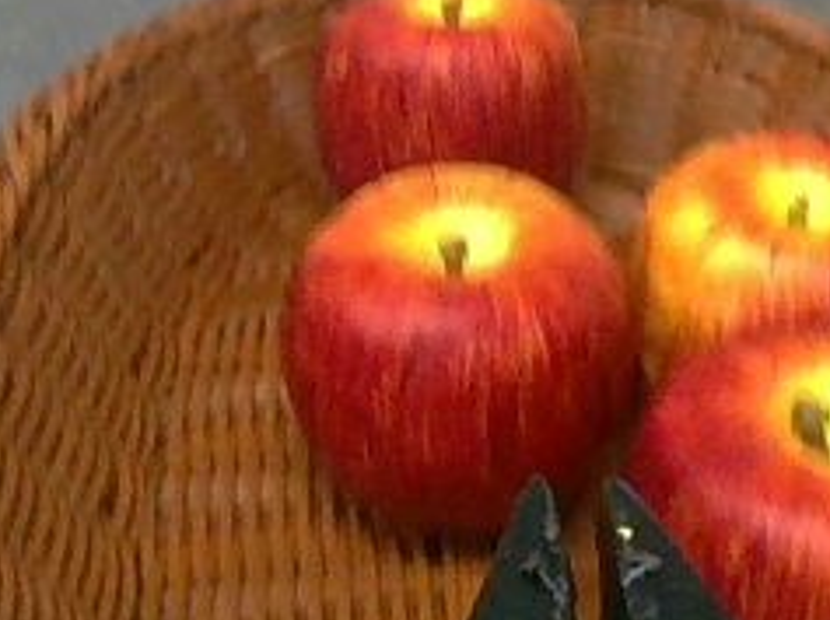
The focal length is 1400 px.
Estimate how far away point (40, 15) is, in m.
0.535
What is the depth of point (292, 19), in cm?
39.3
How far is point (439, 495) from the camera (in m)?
0.266
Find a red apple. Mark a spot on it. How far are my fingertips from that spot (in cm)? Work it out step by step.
Where the fingertips would meet: pixel (542, 502), depth ≈ 10.2 cm
Red apple: pixel (446, 64), depth ≈ 33.2 cm
Forward = object depth − fingertip depth = 33.2 − 10.2 = 23.0 cm
Right of the fingertips ≈ -0.3 cm
Down from the fingertips ≈ -5.5 cm
Distance = √(forward² + right² + down²) = √(23.0² + (-0.3)² + (-5.5)²) = 23.7 cm
